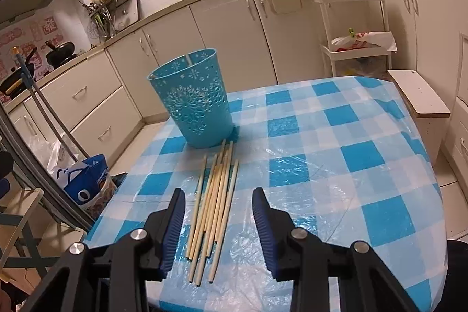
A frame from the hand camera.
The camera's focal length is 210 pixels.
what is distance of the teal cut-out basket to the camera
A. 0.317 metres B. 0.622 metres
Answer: A
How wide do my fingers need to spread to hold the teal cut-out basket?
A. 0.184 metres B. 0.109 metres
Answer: B
